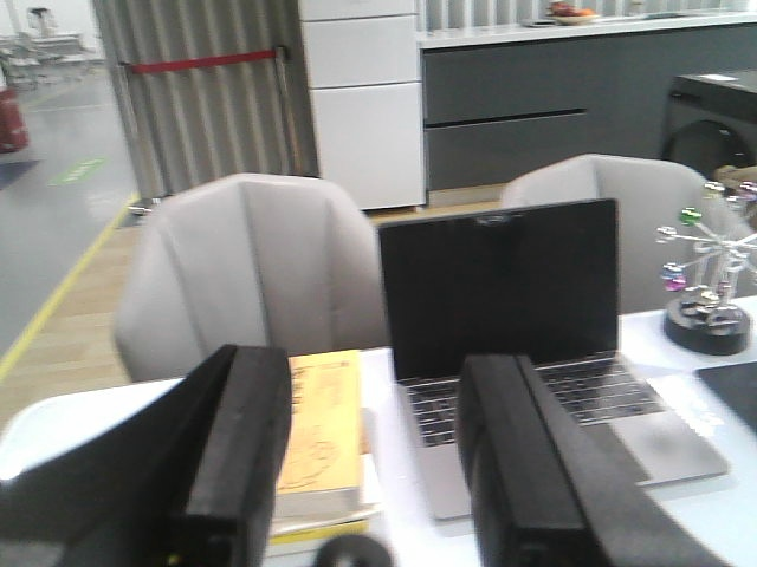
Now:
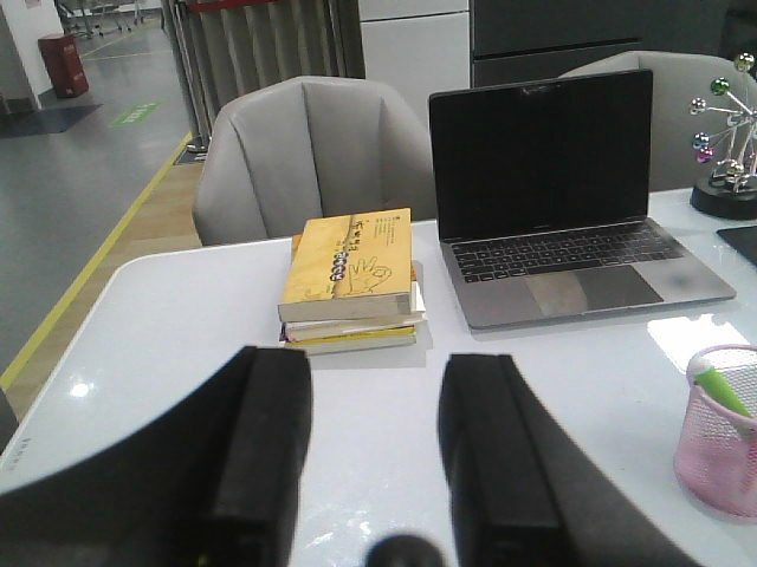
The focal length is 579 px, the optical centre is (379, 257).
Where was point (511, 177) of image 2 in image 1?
[472, 312]
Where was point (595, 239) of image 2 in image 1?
[566, 383]
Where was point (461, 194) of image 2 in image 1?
[417, 331]
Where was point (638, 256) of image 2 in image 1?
[615, 410]
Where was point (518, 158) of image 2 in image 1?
[479, 292]
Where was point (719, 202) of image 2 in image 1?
[694, 336]
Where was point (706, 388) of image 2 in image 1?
out of view
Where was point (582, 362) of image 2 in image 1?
out of view
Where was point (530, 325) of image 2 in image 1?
hidden
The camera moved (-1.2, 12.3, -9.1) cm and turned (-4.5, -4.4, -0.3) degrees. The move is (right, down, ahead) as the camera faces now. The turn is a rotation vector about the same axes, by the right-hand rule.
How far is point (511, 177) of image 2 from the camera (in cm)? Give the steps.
Match in image 1: (472, 312)
Lens distortion: small
With the camera's turn undone = (472, 312) rotated by (4.5, 4.4, 0.3) degrees = (518, 267)
Shift in y = 267 - 177 = 90 px
Pixels from centre = 267 - 257 = 10 px
Depth = (focal length × move down - pixels from centre × move ahead) / shift = (579 × 12.3 - 10 × (-9.1)) / 90 = (7121.7 - (-91)) / 90 = 7212.7 / 90 = 80.1 cm
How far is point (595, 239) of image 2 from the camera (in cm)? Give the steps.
Match in image 1: (566, 383)
Lens distortion: small
With the camera's turn undone = (566, 383) rotated by (4.5, 4.4, 0.3) degrees = (613, 340)
Shift in y = 340 - 239 = 101 px
Pixels from centre = 340 - 257 = 83 px
Depth = (focal length × move down - pixels from centre × move ahead) / shift = (579 × 12.3 - 83 × (-9.1)) / 101 = (7121.7 - (-755.3)) / 101 = 7877 / 101 = 78.0 cm
